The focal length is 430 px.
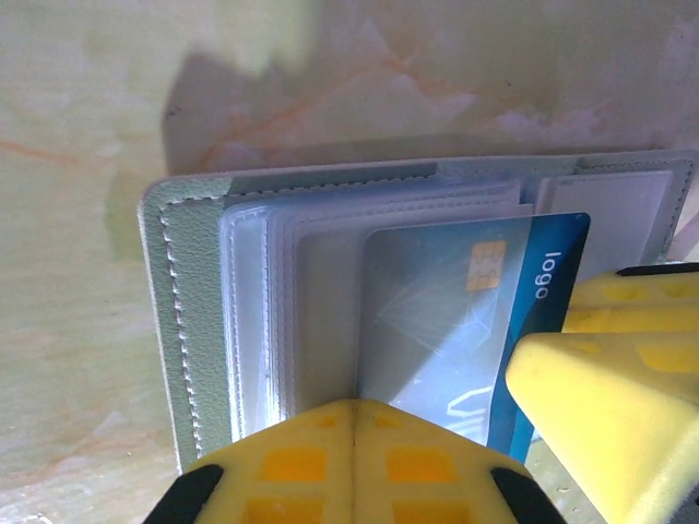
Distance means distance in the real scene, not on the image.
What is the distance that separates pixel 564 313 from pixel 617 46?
69mm

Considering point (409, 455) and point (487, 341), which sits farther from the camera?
point (487, 341)

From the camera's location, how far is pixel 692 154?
0.454 ft

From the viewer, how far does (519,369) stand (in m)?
0.10

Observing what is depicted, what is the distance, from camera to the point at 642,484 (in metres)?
0.08

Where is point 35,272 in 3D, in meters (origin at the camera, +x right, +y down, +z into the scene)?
(-0.049, 0.002, 0.067)

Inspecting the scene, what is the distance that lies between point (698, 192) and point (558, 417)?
0.12 m

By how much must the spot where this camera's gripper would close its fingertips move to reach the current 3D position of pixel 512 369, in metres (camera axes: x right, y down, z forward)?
(0.038, -0.004, 0.006)

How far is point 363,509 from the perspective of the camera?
0.180 feet

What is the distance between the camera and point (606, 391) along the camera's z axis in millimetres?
80

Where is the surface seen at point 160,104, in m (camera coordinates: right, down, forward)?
(-0.029, -0.024, 0.066)

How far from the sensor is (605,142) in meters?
0.12

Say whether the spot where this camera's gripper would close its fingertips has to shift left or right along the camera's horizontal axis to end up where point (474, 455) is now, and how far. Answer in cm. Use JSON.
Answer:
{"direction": "right", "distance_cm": 1.9}

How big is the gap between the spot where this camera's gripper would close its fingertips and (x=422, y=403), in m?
0.02

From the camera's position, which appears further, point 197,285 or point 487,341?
point 487,341

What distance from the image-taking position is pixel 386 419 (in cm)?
8.0

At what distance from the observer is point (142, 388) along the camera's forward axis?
0.270 ft

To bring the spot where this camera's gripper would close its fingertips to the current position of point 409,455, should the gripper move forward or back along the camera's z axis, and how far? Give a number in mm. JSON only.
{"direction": "back", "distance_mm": 27}

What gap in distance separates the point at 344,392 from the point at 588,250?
0.08m

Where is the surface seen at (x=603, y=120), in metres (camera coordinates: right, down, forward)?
(0.068, -0.038, 0.115)

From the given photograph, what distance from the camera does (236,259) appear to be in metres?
0.07

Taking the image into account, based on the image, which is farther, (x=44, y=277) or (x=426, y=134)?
(x=426, y=134)

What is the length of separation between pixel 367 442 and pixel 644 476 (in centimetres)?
5.0

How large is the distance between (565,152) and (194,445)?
11.3cm
